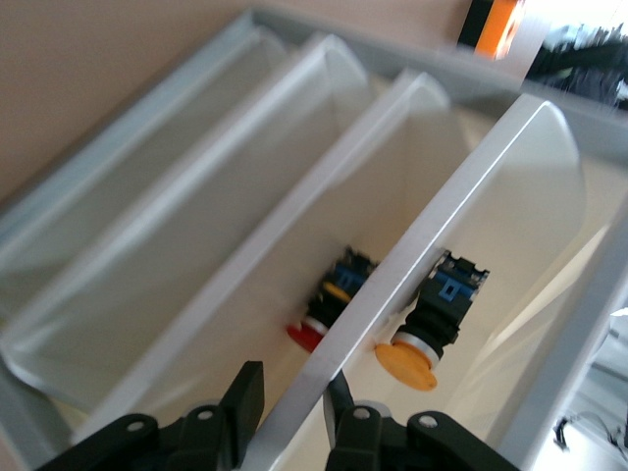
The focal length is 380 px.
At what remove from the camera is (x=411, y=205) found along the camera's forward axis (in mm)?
302

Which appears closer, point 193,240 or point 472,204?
point 472,204

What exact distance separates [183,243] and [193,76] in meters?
0.119

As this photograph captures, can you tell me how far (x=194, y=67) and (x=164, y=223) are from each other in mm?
122

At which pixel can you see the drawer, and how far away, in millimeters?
(431, 245), 170 millimeters

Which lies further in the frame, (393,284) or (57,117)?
(57,117)

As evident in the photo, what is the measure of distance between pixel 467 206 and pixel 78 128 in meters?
0.235

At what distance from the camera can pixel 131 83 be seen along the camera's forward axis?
0.248m

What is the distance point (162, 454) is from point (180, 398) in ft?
0.297

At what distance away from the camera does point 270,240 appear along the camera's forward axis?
182 mm

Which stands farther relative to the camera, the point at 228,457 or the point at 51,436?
the point at 51,436

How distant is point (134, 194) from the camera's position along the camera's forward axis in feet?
0.799

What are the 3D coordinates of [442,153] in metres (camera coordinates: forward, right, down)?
(0.246, 0.081, -0.056)

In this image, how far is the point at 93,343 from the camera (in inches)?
7.96

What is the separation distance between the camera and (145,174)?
245mm

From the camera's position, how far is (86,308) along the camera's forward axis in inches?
7.46

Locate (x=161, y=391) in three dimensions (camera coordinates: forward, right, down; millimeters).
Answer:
(168, -69, 67)

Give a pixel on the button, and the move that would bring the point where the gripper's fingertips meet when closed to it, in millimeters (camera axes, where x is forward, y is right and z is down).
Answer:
(425, 334), offset (41, 69, -11)

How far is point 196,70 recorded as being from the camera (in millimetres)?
257
